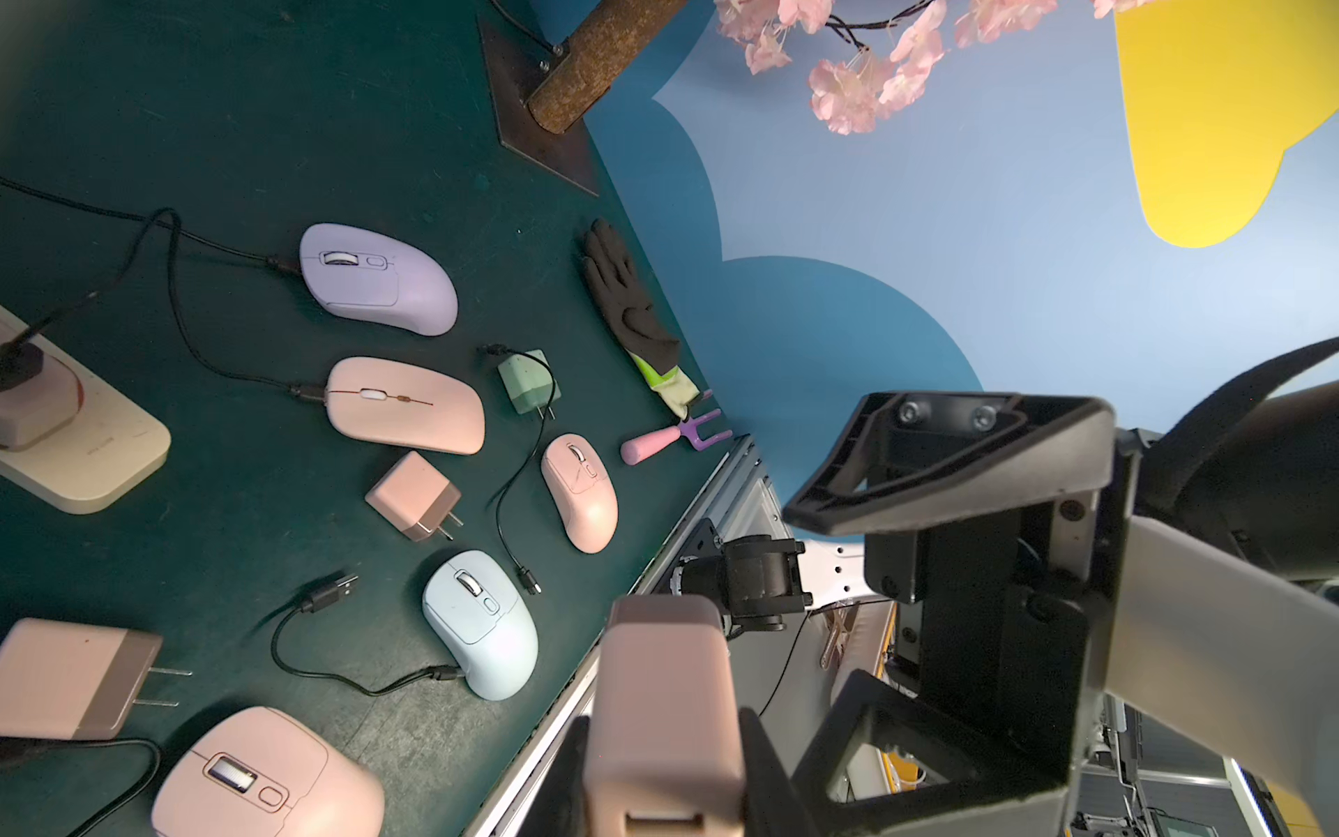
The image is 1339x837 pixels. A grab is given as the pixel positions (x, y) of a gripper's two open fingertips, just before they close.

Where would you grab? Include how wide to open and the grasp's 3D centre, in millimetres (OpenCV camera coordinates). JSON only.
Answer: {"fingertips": [[371, 227], [391, 342]], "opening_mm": 85, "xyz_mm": [-206, -118, 345]}

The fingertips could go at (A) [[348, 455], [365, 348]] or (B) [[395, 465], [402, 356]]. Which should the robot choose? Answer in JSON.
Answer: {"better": "A", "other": "blocked"}

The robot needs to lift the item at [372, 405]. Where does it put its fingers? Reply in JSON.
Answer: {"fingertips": [[365, 469], [368, 340]]}

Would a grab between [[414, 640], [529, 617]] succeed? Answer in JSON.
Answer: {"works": true}

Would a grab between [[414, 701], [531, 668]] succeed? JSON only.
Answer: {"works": false, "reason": "slips"}

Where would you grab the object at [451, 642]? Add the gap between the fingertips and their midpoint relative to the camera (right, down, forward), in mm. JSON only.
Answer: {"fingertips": [[418, 649], [497, 550]], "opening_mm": 83, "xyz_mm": [-145, 95, 341]}

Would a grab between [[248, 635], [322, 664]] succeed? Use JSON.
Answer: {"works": true}

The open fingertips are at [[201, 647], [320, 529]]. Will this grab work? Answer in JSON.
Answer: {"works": false, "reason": "misses"}

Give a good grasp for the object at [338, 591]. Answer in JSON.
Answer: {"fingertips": [[294, 557], [333, 645]]}

